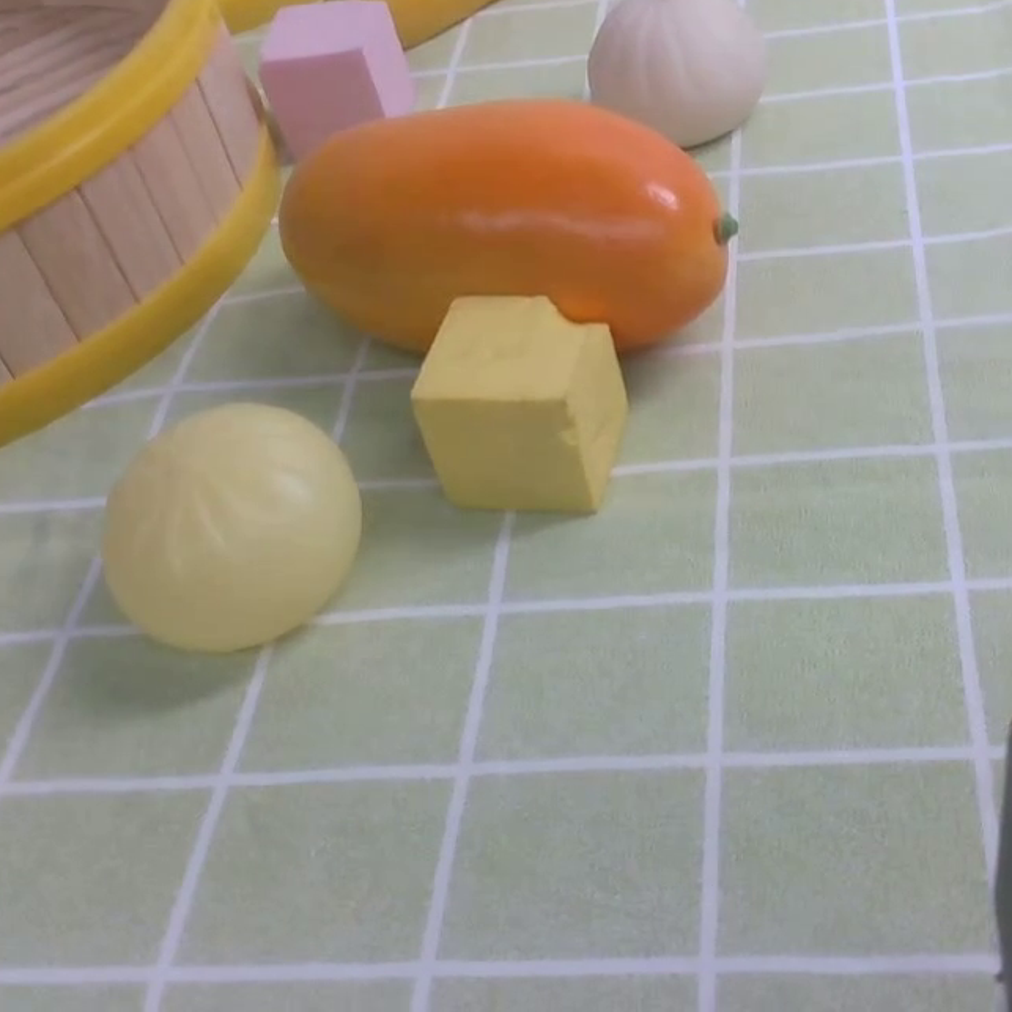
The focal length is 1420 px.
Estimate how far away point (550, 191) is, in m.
0.308
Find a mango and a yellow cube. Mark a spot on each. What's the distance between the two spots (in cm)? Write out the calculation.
Mango: at (510, 217), depth ≈ 31.2 cm
Yellow cube: at (517, 398), depth ≈ 29.3 cm
Offset across the image ≈ 4.1 cm
Depth offset = 31.2 - 29.3 = 1.9 cm
Straight-line distance = √(offset across the image² + depth offset²) = √(4.1² + 1.9²) = 4.5 cm
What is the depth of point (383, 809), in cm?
26.7
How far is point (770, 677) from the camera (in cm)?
27.3
